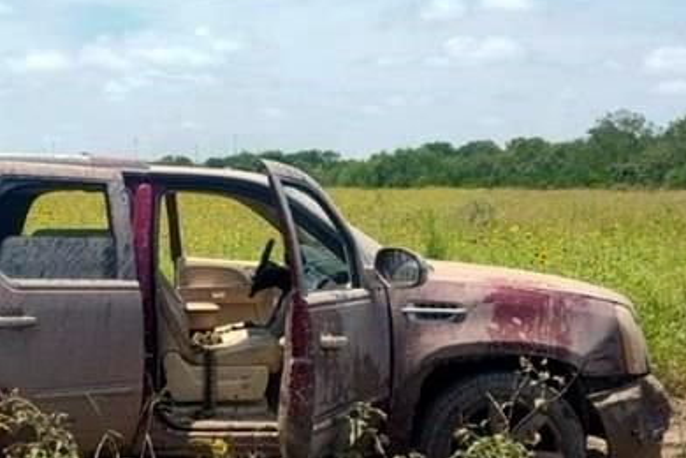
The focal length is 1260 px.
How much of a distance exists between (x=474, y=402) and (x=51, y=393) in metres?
2.08

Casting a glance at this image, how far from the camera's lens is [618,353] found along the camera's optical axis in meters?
6.56

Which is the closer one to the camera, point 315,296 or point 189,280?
point 315,296

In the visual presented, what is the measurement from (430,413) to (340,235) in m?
1.00

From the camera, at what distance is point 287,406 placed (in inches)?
220

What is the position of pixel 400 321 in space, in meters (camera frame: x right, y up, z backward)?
(0.28, -0.46, -6.42)

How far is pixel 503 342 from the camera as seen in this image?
6.41 metres

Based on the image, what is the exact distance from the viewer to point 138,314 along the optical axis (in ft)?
20.1

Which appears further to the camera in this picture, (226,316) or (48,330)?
(226,316)

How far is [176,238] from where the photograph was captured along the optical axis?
24.6ft

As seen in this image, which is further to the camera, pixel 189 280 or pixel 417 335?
pixel 189 280

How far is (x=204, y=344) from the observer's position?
661 centimetres

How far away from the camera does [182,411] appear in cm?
638

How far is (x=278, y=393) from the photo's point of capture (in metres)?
6.31

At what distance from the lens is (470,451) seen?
567 cm

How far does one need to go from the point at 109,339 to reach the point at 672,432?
14.7 ft

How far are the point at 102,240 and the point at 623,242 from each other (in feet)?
36.3

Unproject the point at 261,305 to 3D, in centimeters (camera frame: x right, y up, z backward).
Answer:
(-48, -45, -746)

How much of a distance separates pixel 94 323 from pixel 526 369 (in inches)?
81.7

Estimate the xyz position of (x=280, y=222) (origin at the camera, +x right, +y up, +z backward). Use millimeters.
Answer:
(-307, 29, -6186)

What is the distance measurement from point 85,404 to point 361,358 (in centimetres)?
136
